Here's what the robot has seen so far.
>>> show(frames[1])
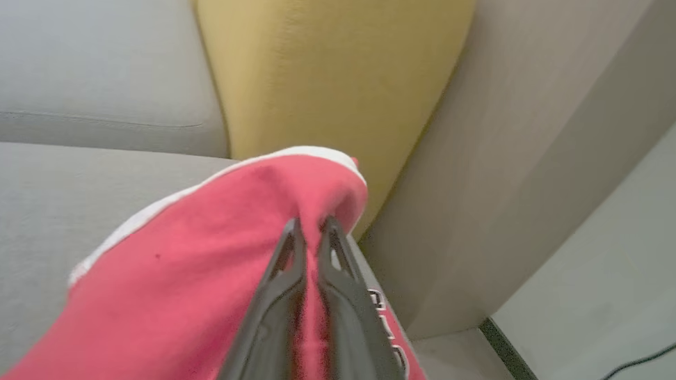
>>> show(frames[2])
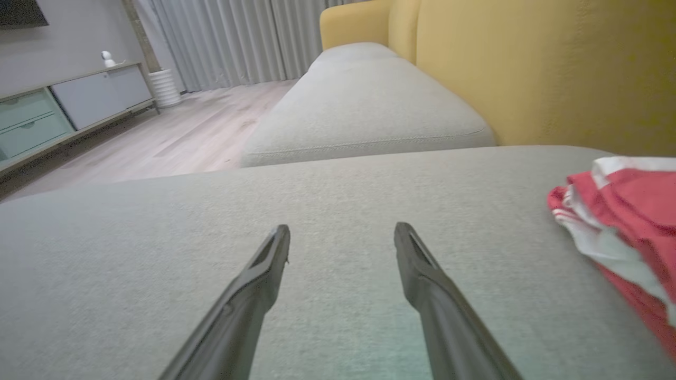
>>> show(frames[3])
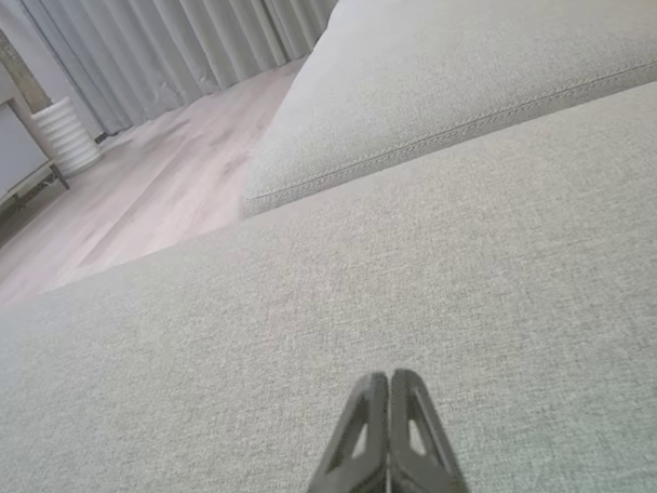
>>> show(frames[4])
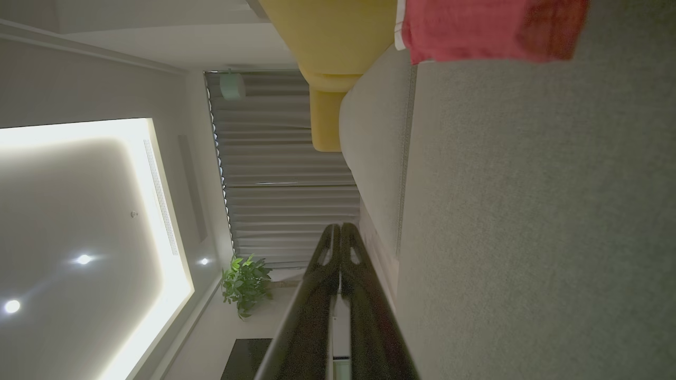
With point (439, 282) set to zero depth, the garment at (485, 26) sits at -16.5 cm.
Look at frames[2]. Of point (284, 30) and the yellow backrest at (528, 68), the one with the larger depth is point (284, 30).
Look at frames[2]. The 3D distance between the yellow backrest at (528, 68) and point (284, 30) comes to 337.9 cm.
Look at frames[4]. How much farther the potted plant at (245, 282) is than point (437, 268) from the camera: 312.3 cm.
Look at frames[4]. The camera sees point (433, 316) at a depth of 28.3 cm.
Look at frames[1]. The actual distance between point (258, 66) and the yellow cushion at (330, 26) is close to 10.4 cm.
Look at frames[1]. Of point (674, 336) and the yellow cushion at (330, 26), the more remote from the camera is point (674, 336).
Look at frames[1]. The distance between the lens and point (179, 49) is 74.6 cm.
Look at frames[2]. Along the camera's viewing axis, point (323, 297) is 17.4 cm out.
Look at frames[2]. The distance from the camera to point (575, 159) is 31.2 cm.
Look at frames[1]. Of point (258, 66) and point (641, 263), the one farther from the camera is point (641, 263).
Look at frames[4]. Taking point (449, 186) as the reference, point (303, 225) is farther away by 384.9 cm.
